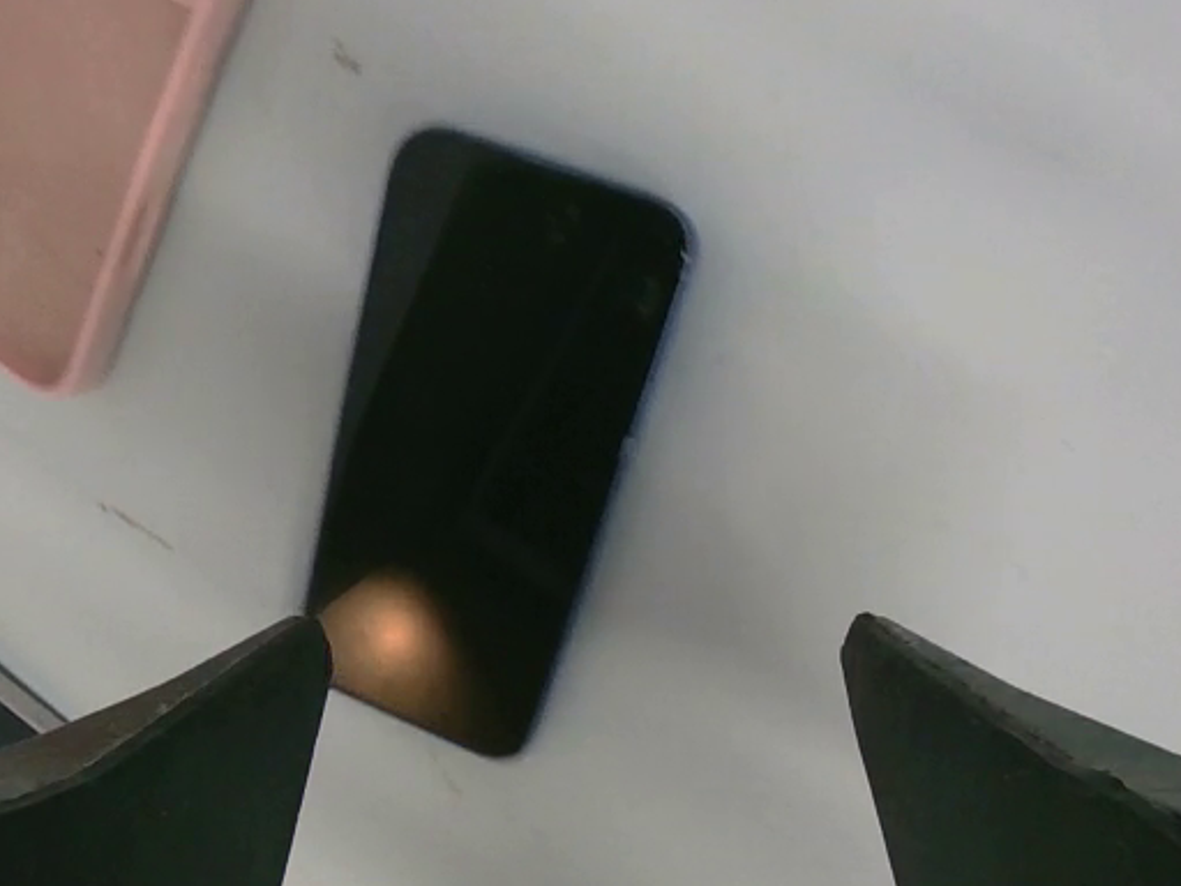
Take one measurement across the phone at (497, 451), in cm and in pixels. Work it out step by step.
Real size ≈ 6.9 cm
Endpoints: (343, 401), (611, 488)
Size in the image = √((611 - 343)² + (488 - 401)²) = 282 px
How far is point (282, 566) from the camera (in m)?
0.259
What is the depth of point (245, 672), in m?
0.118
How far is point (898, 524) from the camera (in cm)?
20.7
